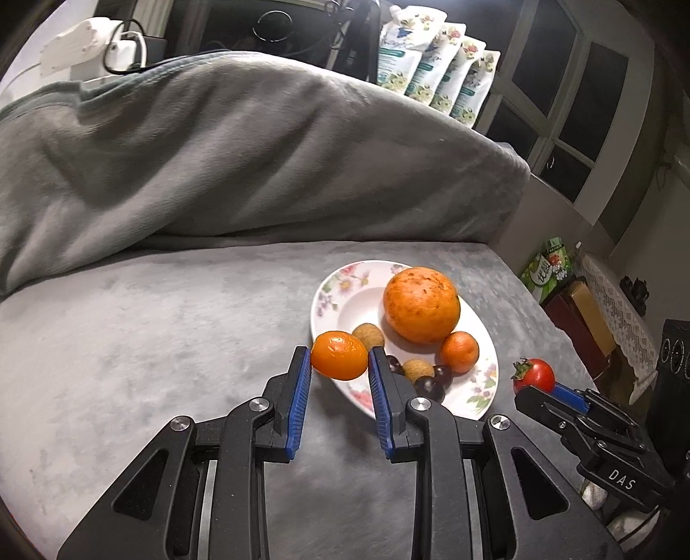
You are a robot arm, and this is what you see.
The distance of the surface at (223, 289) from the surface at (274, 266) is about 0.060 m.
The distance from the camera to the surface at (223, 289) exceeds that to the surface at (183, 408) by 0.083 m.
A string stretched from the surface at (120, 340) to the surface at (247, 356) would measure 0.110 m.
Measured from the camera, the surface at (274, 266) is 0.265 m away.
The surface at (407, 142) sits 0.265 m from the camera.
